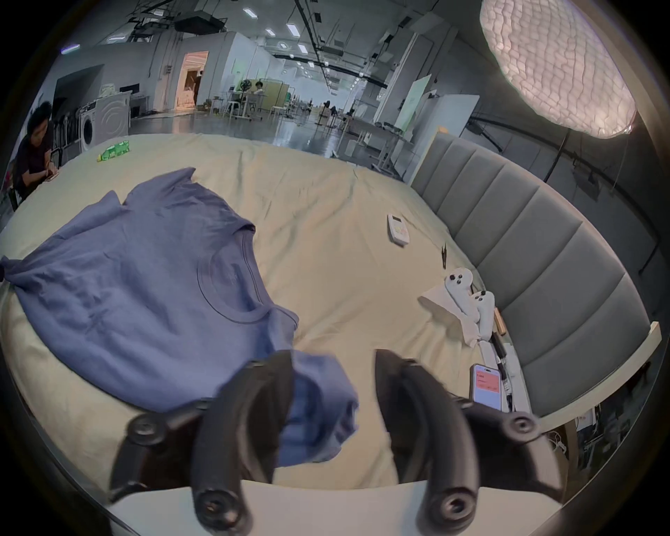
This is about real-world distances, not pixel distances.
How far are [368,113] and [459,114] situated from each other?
469.0 cm

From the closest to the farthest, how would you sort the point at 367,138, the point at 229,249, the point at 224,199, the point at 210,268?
the point at 210,268 < the point at 229,249 < the point at 224,199 < the point at 367,138

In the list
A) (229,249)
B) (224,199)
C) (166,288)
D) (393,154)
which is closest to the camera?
(166,288)

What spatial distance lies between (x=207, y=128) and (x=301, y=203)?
4.224 metres

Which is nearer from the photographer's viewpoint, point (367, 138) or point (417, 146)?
point (417, 146)

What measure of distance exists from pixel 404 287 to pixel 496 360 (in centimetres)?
26.5

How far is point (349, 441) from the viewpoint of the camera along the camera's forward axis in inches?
6.10

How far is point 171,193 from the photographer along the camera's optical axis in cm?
31.8

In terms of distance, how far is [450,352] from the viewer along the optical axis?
28.2cm

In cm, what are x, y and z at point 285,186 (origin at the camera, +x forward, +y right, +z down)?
(48.6, -13.0, -21.5)

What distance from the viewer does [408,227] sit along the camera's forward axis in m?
0.553

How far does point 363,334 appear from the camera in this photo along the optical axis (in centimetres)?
26.0

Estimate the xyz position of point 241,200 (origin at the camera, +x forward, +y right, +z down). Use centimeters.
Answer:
(38.1, -20.2, -14.6)

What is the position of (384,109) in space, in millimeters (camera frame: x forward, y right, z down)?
(4137, 1328, -4317)

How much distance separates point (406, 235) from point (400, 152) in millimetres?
4016

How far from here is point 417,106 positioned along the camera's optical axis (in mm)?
2579

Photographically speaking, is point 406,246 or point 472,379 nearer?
point 472,379

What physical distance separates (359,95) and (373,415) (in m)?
7.487

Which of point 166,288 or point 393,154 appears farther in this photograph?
point 393,154

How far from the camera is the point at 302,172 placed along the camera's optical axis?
1.961 feet

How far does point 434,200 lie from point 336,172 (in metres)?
0.430

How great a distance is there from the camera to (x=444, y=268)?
0.466 m

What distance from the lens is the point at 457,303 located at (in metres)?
0.376
